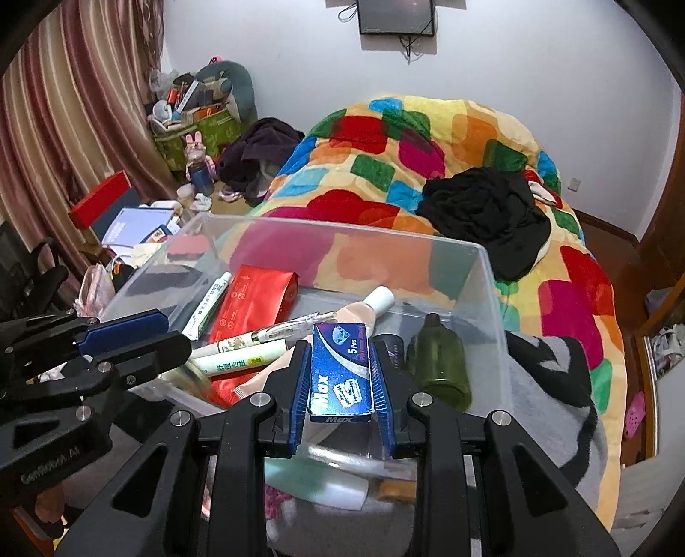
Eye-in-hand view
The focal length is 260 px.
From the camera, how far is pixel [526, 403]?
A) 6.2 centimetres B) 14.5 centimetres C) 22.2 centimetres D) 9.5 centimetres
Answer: B
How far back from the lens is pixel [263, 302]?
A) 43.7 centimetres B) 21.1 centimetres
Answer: B
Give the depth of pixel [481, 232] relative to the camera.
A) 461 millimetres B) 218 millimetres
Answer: A
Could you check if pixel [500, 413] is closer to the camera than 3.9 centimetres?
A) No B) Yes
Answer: A
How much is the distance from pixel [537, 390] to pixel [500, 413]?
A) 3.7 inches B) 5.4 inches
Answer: B
